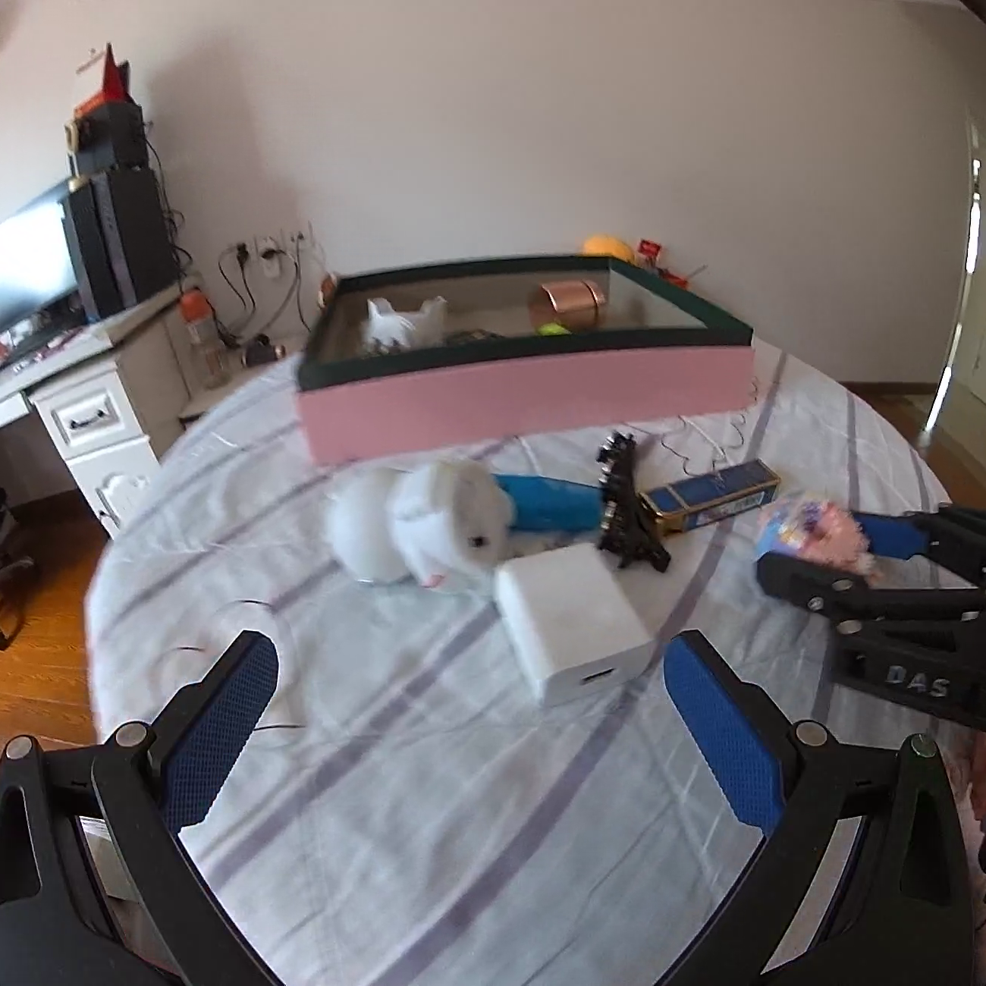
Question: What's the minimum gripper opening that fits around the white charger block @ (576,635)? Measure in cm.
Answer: 4.0 cm.

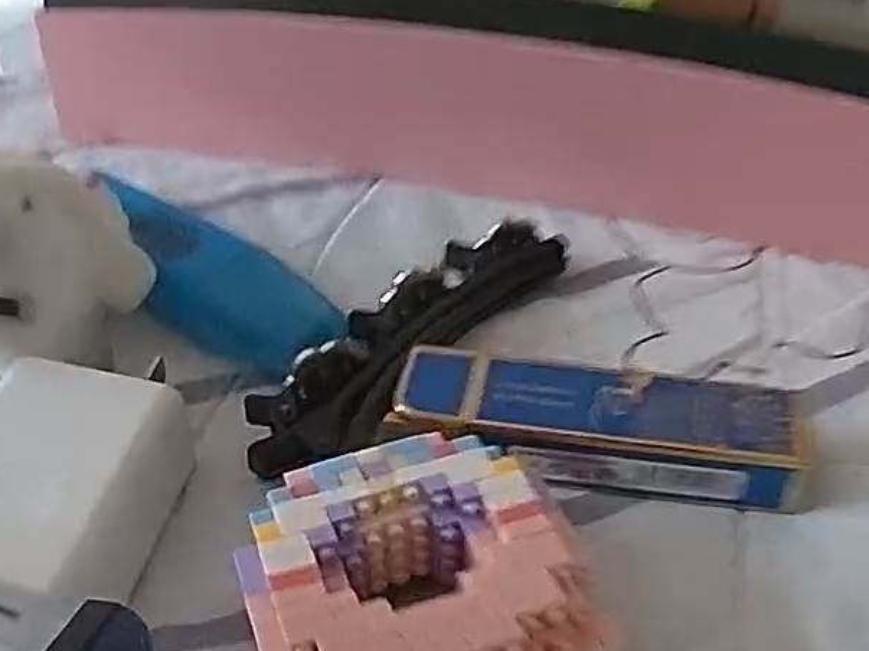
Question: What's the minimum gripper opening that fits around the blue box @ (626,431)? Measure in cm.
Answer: 2.3 cm.

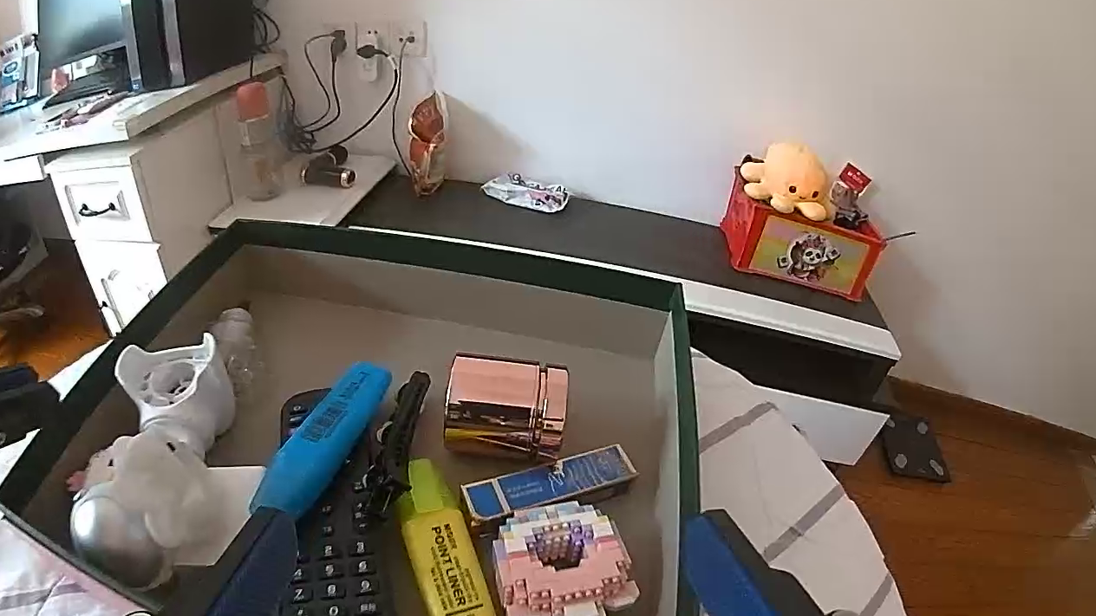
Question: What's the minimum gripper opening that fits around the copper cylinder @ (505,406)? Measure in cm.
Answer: 5.1 cm.

